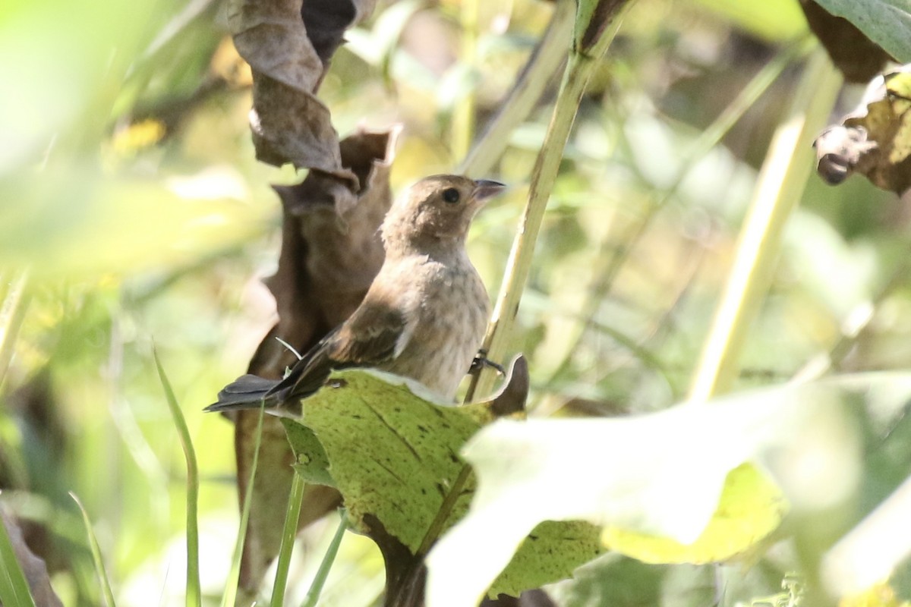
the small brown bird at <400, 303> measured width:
5 cm.
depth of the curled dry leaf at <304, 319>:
53 cm.
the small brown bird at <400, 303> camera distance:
63 cm.
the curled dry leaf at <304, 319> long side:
15 cm.
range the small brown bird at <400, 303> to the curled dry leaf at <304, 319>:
10 cm.
